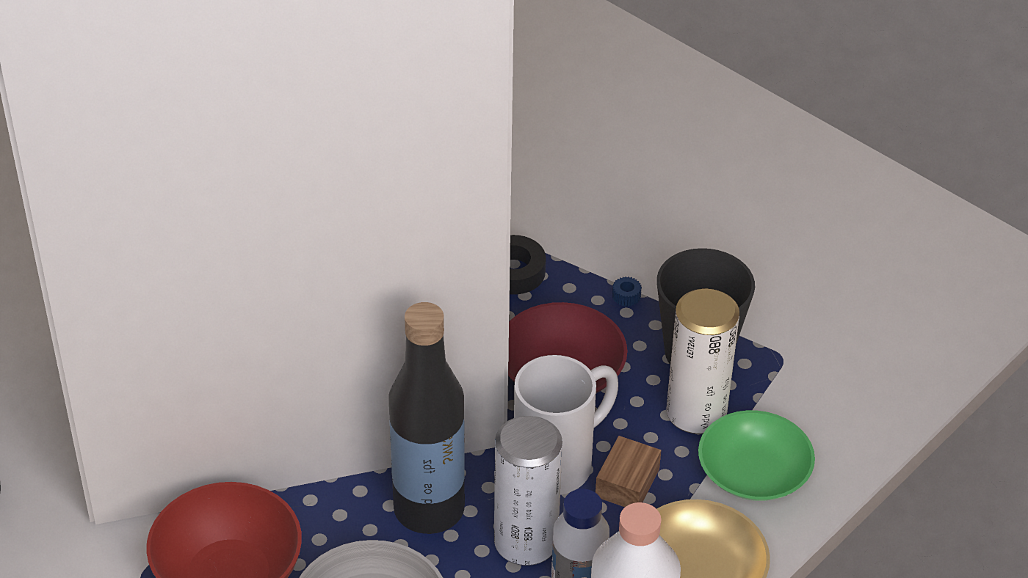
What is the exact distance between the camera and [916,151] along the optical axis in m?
3.456

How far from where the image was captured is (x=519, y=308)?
1.950m

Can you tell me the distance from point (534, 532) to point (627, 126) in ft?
1.852

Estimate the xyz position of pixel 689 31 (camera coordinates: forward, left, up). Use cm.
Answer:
(366.6, -30.3, 44.5)

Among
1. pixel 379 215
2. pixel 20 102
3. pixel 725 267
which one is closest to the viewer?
pixel 20 102

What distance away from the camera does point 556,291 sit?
1966 mm

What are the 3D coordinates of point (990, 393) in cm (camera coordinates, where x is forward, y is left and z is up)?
(191.7, -43.1, -9.5)

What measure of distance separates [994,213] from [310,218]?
6.527 feet

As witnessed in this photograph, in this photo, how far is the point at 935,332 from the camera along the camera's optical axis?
1937mm

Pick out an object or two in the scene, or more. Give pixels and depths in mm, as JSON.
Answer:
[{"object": "mug", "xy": [572, 396], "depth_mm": 1796}]

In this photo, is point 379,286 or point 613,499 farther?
point 613,499

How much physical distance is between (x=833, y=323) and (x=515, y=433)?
0.409m

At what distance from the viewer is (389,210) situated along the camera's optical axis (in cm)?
160.2

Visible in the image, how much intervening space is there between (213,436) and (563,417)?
286 millimetres

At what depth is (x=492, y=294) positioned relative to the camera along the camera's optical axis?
5.566 ft

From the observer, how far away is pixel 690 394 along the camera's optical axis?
1808 mm

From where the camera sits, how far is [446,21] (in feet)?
4.883

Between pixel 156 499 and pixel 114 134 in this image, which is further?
pixel 156 499
